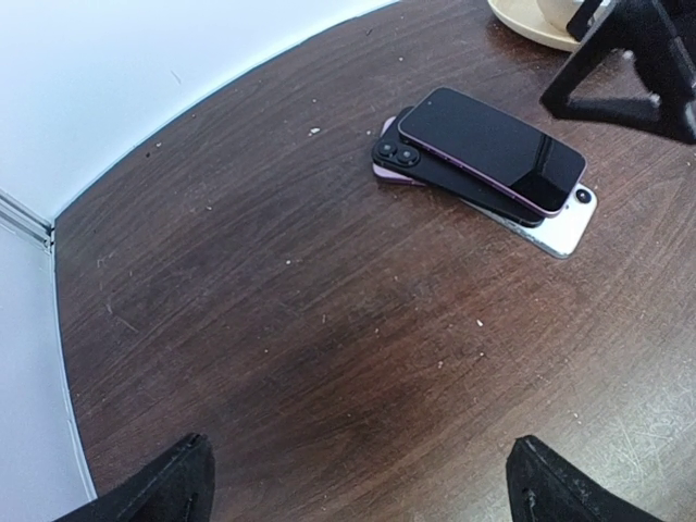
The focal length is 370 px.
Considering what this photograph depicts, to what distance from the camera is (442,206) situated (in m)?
0.28

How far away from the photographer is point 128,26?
0.31 meters

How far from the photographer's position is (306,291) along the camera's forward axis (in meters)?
0.28

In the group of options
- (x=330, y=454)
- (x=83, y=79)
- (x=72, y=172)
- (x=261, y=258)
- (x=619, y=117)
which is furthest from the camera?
(x=72, y=172)

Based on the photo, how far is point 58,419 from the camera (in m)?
0.27

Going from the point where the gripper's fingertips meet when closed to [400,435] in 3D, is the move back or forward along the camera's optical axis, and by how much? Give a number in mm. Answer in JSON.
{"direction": "forward", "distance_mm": 128}

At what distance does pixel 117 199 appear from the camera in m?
0.37

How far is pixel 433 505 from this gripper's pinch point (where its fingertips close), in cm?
15.0

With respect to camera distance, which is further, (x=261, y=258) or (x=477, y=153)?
(x=261, y=258)

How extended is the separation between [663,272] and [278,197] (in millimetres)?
334

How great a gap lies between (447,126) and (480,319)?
0.15 m

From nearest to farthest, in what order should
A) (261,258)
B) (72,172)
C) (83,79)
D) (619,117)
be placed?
(619,117), (261,258), (83,79), (72,172)

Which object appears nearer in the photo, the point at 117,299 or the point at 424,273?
the point at 424,273

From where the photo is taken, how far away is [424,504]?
20.0cm

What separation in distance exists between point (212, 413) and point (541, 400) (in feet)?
0.77

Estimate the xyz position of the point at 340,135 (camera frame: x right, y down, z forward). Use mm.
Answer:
(-16, -130, 332)

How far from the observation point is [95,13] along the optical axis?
0.27 metres

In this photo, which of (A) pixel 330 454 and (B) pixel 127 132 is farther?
(B) pixel 127 132

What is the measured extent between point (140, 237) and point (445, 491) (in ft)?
1.18

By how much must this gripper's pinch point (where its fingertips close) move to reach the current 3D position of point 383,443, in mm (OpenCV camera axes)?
(16, 58, 128)

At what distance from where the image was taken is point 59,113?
32.8 cm

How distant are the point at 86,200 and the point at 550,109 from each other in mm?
516

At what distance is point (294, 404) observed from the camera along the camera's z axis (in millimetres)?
243

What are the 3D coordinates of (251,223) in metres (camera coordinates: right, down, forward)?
(-0.093, -0.043, 0.311)

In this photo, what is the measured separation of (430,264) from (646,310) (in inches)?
6.83

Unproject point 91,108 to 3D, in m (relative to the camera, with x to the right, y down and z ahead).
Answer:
(-0.341, -0.211, 0.353)

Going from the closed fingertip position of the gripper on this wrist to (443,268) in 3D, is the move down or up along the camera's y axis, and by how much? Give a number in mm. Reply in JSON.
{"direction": "up", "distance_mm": 56}
